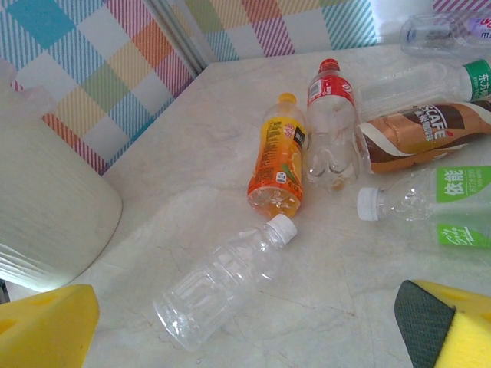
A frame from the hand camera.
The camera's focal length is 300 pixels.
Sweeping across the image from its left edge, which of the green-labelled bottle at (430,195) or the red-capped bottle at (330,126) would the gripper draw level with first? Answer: the red-capped bottle
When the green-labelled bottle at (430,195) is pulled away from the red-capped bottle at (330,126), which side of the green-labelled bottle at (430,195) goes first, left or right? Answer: right
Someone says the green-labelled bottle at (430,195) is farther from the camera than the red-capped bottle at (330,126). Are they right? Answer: no
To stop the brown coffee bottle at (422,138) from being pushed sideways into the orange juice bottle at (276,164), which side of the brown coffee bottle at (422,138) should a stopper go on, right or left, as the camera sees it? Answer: left
